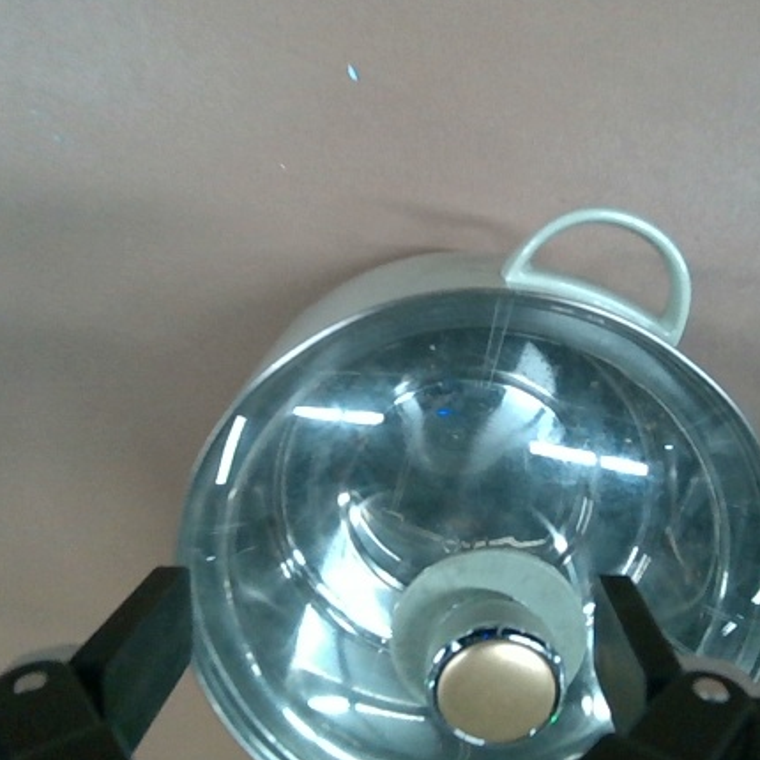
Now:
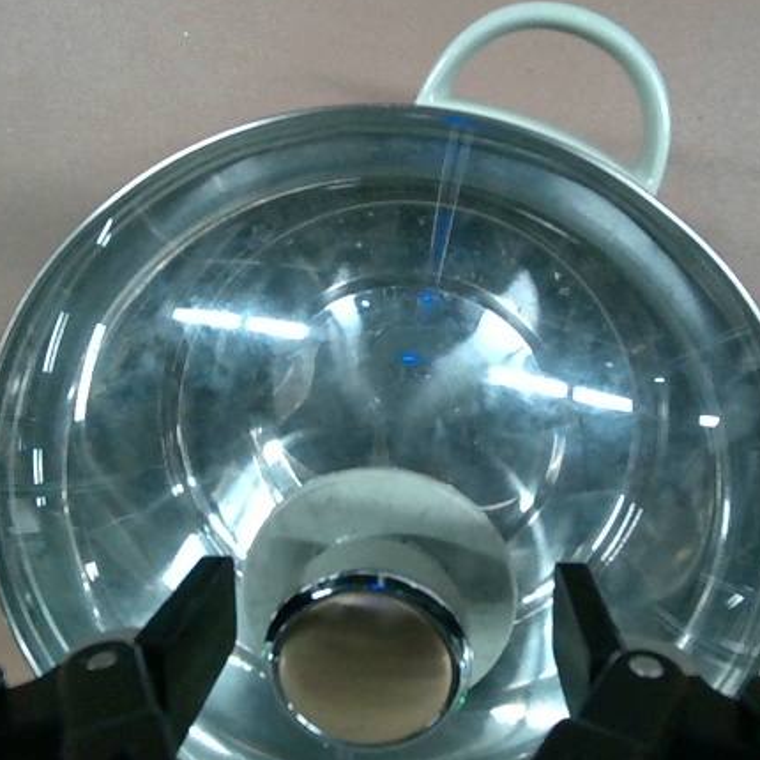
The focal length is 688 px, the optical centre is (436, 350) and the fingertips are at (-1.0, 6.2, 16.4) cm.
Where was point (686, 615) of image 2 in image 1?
[696, 639]
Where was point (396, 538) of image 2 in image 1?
[505, 597]
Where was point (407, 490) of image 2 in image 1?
[513, 564]
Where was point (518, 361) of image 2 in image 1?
[556, 438]
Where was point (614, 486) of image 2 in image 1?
[635, 529]
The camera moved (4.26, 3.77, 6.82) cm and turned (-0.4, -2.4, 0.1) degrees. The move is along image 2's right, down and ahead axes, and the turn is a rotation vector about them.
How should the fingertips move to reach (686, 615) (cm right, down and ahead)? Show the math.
Match in image 1: (696, 639)
Lens distortion: small
Corrected for the turn = (696, 639) rotated by (0.4, 2.4, -0.1) degrees = (729, 638)
Parallax in x = 729 - 686 = 43 px
Pixels from centre = 729 - 436 = 293 px
Depth = (focal length * move right - pixels from centre * move ahead) / parallax = (688 * 4.26 - 293 * 6.82) / 43 = (2930.88 - 1998.26) / 43 = 932.62 / 43 = 21.7 cm
Right of the camera = (x - centre x) * depth / focal length = (686 - 436) * 21.7 / 688 = 7.9 cm
Down from the camera = (y - centre y) * depth / focal length = (615 - 350) * 21.7 / 688 = 8.4 cm
Offset = (right, down, depth) - fingertips = (7.9, 8.4, 21.7) - (-1.0, 6.2, 16.4) = (8.9, 2.2, 5.3) cm
If I closed now, would that point be between the fingertips? no
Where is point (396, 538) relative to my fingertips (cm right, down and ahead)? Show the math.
Match in image 1: (505, 597)
Lens distortion: small
Corrected for the turn = (505, 597) rotated by (0.4, 2.4, -0.1) degrees = (534, 593)
Parallax in x = 534 - 396 = 138 px
Pixels from centre = 534 - 436 = 98 px
Depth = (focal length * move right - pixels from centre * move ahead) / parallax = (688 * 4.26 - 98 * 6.82) / 138 = (2930.88 - 668.36) / 138 = 2262.52 / 138 = 16.4 cm
Right of the camera = (x - centre x) * depth / focal length = (396 - 436) * 16.4 / 688 = -1.0 cm
Down from the camera = (y - centre y) * depth / focal length = (538 - 350) * 16.4 / 688 = 4.5 cm
Offset = (right, down, depth) - fingertips = (-1.0, 4.5, 16.4) - (-1.0, 6.2, 16.4) = (0.0, -1.7, 0.0) cm
If I closed now, would that point be between the fingertips? maybe
